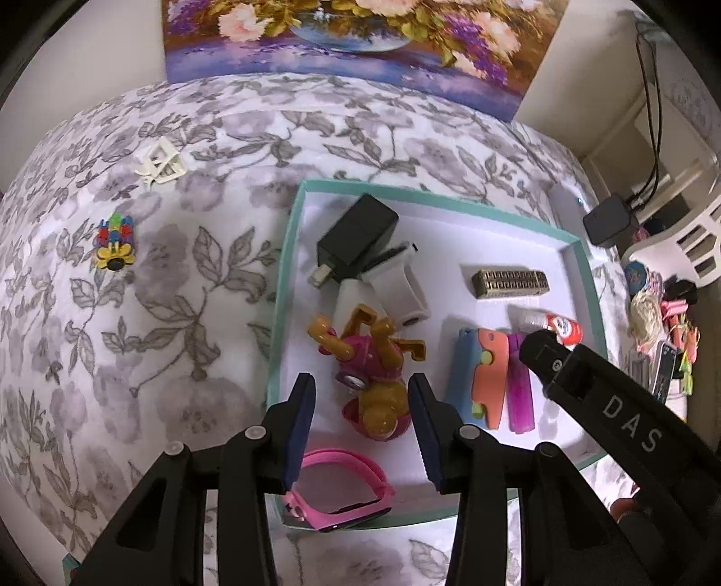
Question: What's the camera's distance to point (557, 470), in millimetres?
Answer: 55

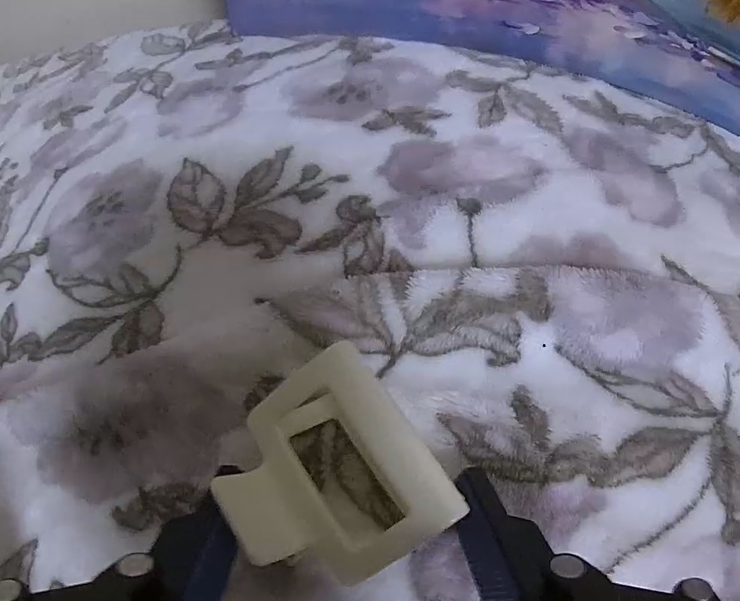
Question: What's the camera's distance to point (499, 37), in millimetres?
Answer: 227

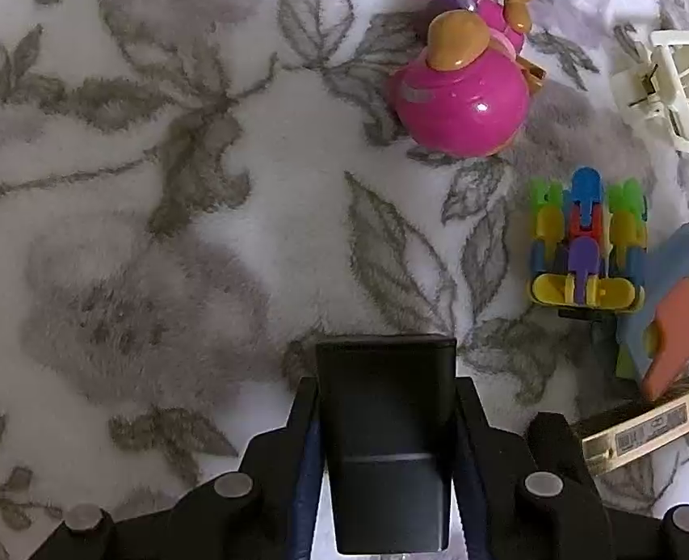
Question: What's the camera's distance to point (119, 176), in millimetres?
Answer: 132

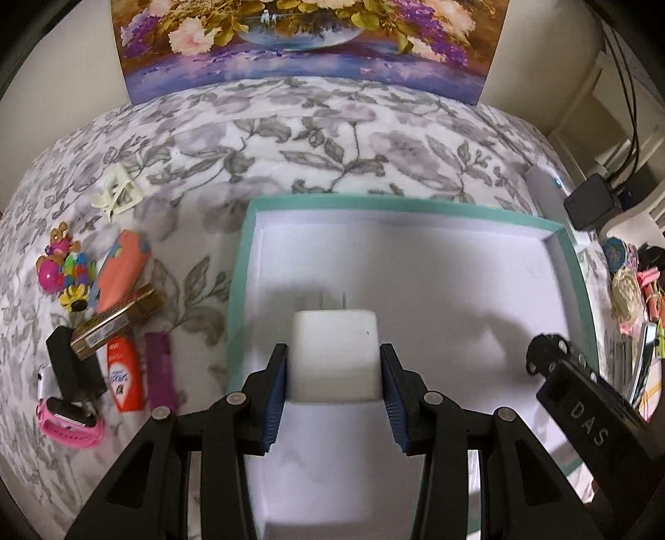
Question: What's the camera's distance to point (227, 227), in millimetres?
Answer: 179

